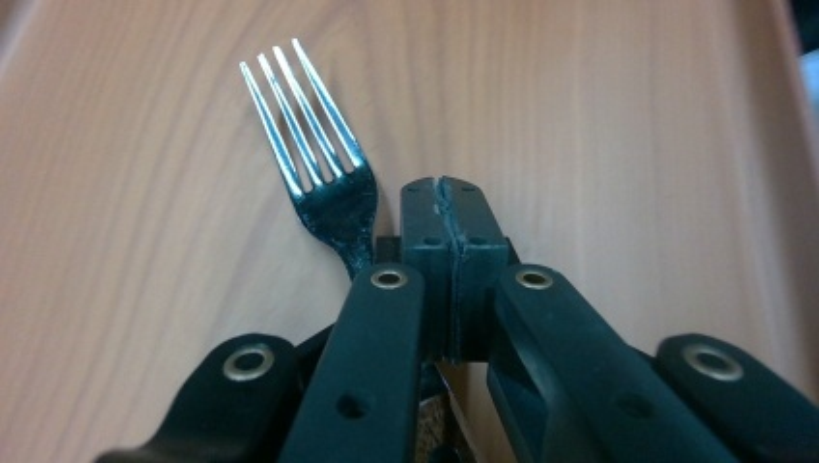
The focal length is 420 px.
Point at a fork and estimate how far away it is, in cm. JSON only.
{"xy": [333, 191], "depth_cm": 10.2}
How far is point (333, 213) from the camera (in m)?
0.101
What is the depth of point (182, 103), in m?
0.136
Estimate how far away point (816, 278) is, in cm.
9.7
